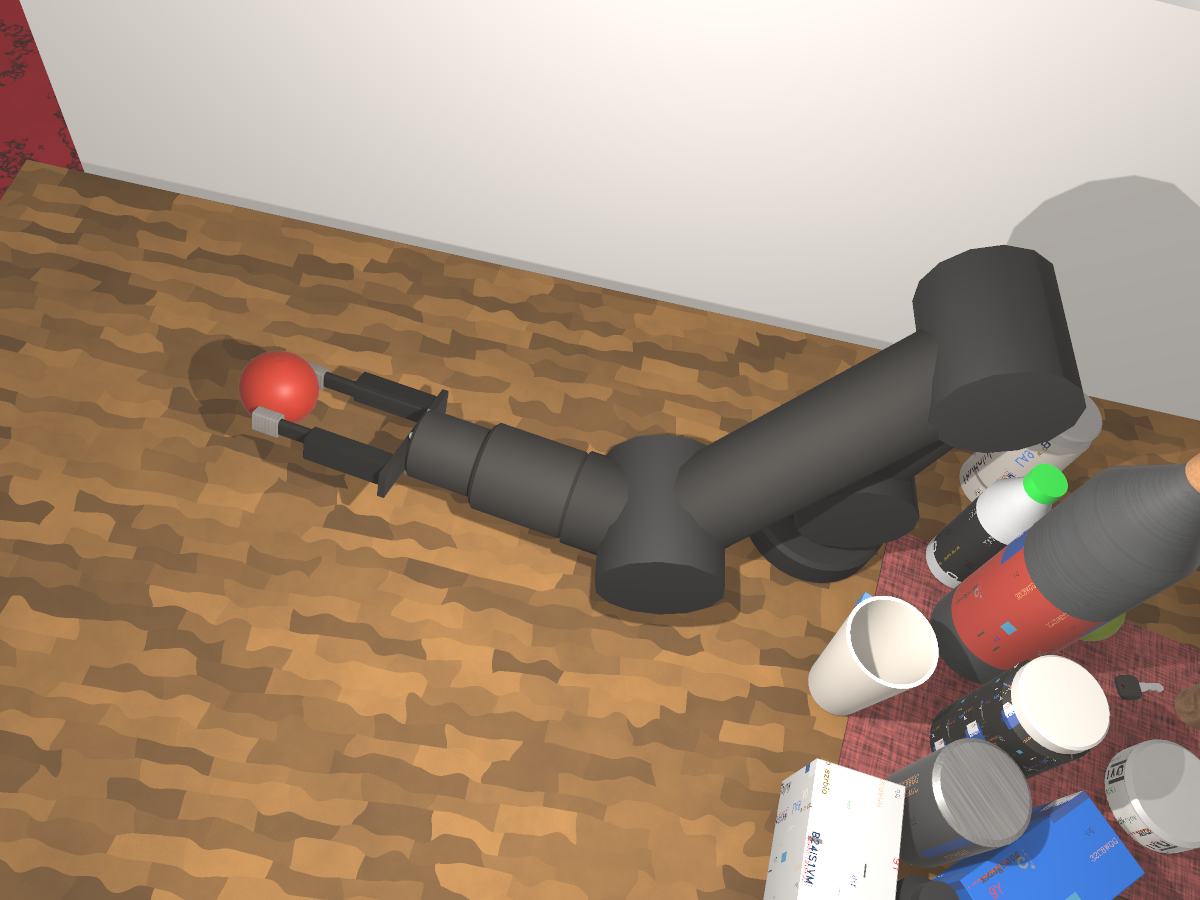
Q1. Out of the cup and the jar at <1031, 714>, which is closer in?
A1. The jar.

Q2. How far should the jaws open to grab the cup?
A2. ~7.1 cm.

Q3. Does the width of the can at <961, 803> exceed 4 cm?
A3. Yes.

Q4. So how far is the box at <1051, 859> from the can at <961, 803>?
A4. ~9.2 cm.

